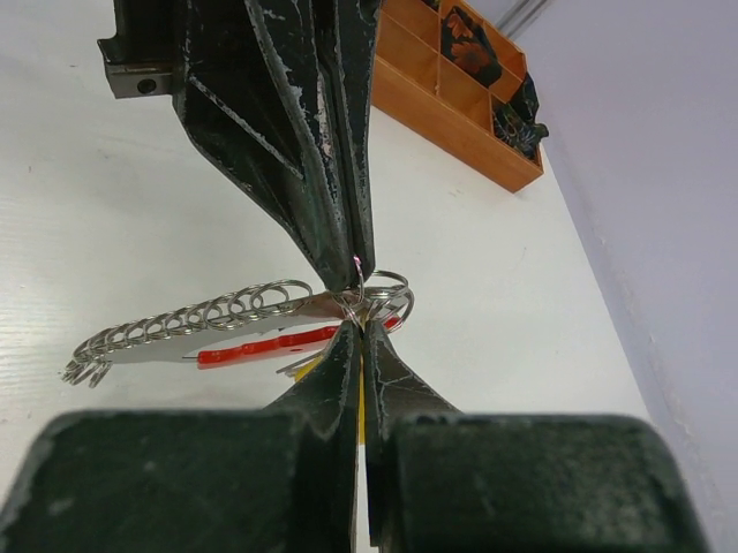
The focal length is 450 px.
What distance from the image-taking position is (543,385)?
1.518 feet

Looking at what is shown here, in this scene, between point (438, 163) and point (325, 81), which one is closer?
point (325, 81)

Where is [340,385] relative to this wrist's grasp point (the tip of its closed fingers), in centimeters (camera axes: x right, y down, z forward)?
(-0.4, 0.5, -5.9)

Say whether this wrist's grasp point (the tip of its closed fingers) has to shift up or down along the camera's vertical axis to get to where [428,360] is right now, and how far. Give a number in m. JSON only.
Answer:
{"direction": "down", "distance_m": 0.054}

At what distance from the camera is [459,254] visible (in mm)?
474

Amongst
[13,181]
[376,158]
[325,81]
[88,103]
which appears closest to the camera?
[325,81]

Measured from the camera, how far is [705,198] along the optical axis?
0.54 m

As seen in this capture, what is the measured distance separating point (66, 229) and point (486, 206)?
42.8 centimetres

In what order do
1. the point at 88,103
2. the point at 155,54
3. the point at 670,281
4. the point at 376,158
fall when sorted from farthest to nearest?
the point at 670,281
the point at 376,158
the point at 88,103
the point at 155,54

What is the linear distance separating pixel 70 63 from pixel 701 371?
27.73 inches

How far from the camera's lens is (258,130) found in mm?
136

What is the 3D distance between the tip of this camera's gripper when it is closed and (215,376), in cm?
16.9

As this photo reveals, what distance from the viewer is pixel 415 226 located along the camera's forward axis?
1.486 feet

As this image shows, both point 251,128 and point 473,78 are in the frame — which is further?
point 473,78

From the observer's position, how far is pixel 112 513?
30mm

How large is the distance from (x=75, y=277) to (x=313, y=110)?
0.21 meters

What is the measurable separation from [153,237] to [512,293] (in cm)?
36.5

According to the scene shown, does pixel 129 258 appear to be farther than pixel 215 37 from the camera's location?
Yes

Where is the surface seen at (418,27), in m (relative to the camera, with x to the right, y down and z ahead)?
(0.061, -0.312, 0.555)

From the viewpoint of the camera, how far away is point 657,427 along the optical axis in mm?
557

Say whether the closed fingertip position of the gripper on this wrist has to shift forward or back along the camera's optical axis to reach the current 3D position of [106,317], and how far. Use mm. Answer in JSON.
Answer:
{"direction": "forward", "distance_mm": 112}

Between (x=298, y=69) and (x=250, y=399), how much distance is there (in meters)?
0.23

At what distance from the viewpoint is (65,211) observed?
27.1cm

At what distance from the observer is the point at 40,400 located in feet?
0.75

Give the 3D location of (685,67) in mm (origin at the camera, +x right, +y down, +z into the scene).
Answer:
(398, -266, 561)

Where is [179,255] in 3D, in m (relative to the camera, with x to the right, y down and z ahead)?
(-0.127, -0.015, 0.301)

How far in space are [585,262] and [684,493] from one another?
2.172 ft
